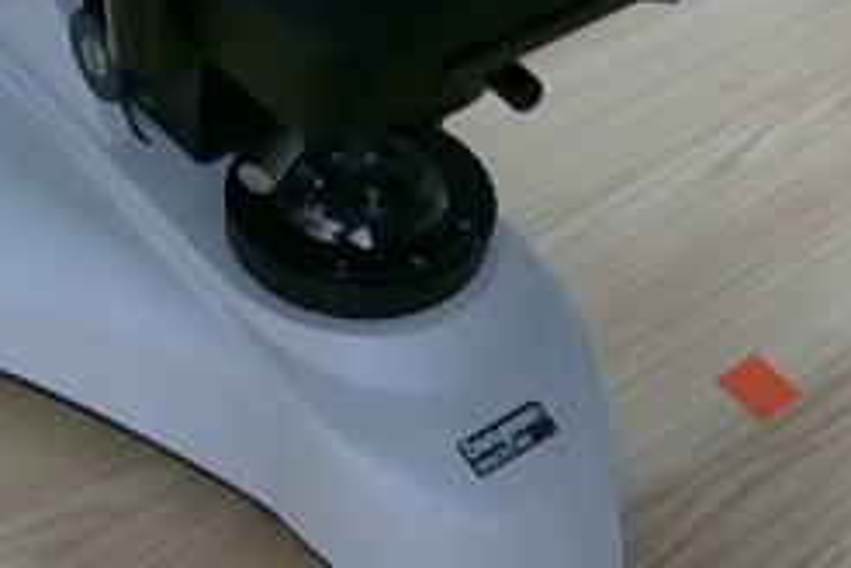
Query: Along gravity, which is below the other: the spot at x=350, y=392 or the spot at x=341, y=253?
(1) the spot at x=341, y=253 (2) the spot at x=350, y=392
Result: 2
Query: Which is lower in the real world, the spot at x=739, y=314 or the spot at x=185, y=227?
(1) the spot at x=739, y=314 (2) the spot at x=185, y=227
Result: 1
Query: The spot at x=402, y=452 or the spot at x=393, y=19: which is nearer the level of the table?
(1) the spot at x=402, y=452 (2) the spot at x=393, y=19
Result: 1
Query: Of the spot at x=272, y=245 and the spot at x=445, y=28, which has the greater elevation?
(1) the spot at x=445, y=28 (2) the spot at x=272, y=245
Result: 1
